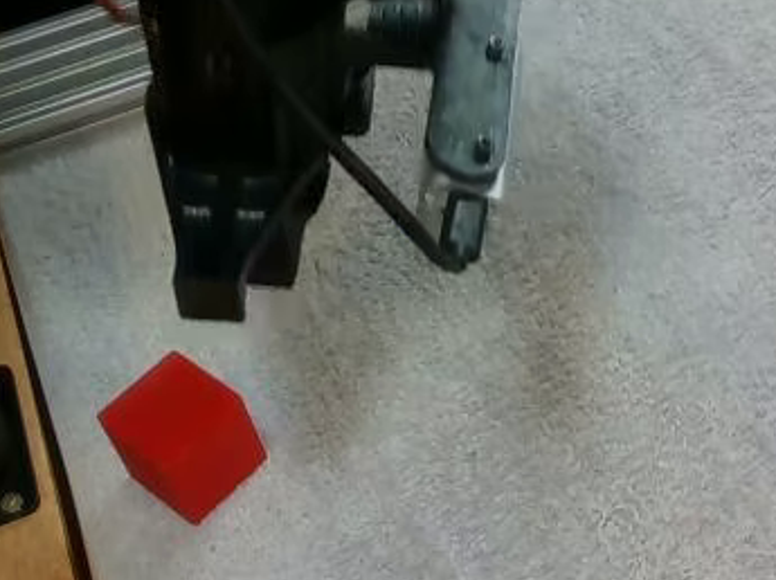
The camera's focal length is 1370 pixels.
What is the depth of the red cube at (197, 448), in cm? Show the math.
Physical span ≈ 5.4 cm
Endpoints: (136, 380), (234, 489)
Span in the image = √((234 - 136)² + (489 - 380)²) = 147 px
Depth = focal length × physical span / span in the image = 1370 × 5.4 / 147 = 50.3 cm
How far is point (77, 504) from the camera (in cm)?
52.4
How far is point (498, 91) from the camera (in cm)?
38.7
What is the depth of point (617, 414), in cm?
51.4
